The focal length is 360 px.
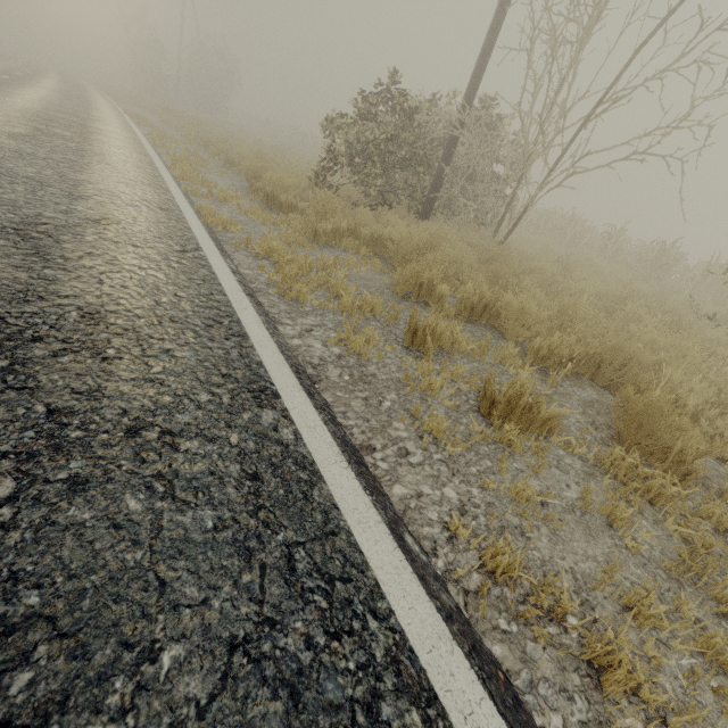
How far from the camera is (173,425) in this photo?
5.41 ft

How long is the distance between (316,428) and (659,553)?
2060 millimetres

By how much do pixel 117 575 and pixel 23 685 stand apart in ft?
0.90

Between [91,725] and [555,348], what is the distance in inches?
167

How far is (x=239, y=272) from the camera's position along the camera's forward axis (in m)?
3.79

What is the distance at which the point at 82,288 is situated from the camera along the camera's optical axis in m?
2.41

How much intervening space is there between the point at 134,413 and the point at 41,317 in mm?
970

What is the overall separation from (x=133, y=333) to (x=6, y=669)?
165 centimetres

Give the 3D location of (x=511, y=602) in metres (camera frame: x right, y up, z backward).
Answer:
(0.61, -0.98, -1.50)

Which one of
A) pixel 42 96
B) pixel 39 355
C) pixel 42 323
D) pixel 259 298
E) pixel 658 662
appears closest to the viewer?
pixel 658 662

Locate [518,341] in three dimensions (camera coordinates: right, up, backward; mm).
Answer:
(1924, 277, -4543)

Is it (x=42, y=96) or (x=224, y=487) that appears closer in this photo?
(x=224, y=487)

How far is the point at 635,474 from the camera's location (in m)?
2.67

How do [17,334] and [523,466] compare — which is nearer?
[17,334]

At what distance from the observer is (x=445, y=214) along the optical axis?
11227 millimetres

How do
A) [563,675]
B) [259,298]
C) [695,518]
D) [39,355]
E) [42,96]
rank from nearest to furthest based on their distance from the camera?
[563,675] < [39,355] < [695,518] < [259,298] < [42,96]

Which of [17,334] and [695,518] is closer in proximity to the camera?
[17,334]

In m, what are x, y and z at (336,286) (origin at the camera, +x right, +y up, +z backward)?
(-0.32, 0.90, -4.21)

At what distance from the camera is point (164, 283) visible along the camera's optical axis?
112 inches

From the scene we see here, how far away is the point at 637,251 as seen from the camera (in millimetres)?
15328

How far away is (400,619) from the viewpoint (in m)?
1.24
